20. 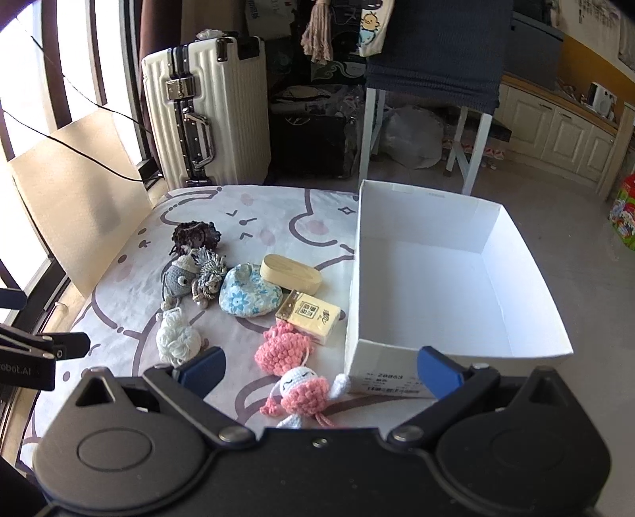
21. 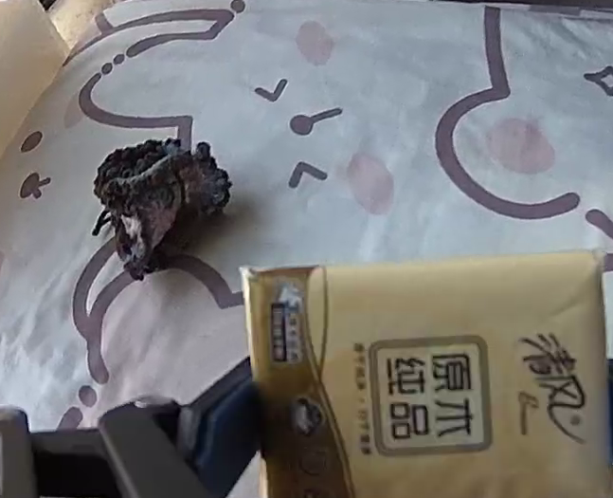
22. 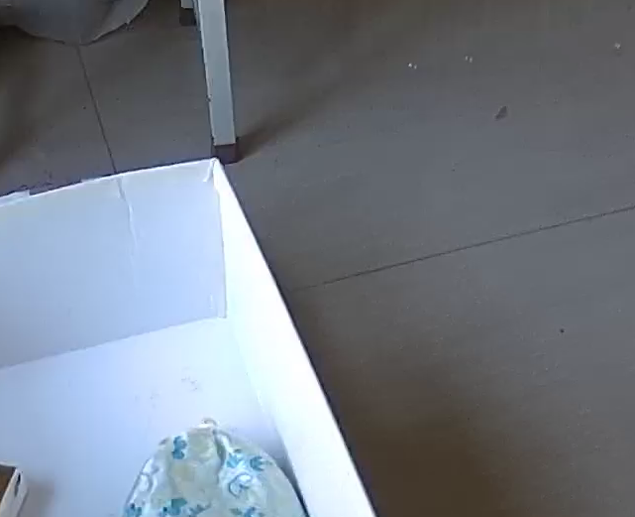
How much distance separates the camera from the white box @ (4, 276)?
363 mm.
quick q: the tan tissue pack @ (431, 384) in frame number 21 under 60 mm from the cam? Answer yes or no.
No.
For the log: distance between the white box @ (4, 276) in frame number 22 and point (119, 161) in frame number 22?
487 mm.
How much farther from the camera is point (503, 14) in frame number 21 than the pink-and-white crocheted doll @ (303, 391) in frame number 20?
189 mm.
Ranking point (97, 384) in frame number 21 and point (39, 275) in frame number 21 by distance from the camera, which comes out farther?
Point (39, 275) in frame number 21.
